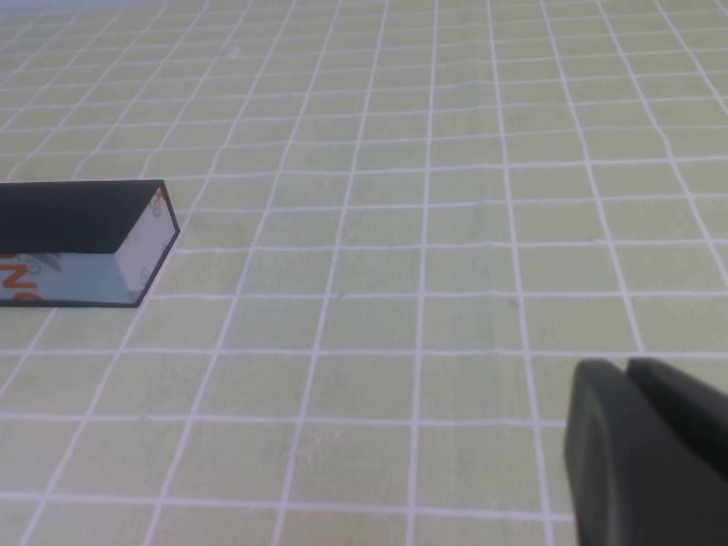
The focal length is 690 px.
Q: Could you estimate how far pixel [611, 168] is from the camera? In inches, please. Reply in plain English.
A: In this image, the depth of pixel [611, 168] is roughly 17.4 inches.
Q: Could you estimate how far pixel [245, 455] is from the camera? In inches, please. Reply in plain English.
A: In this image, the depth of pixel [245, 455] is roughly 11.7 inches.
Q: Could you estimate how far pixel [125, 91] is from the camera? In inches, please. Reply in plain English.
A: In this image, the depth of pixel [125, 91] is roughly 24.1 inches.
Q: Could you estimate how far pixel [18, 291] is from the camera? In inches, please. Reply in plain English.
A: In this image, the depth of pixel [18, 291] is roughly 15.2 inches.
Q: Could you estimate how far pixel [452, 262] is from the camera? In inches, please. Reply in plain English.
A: In this image, the depth of pixel [452, 262] is roughly 15.2 inches.
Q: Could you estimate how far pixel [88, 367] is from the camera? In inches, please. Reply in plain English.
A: In this image, the depth of pixel [88, 367] is roughly 13.7 inches.
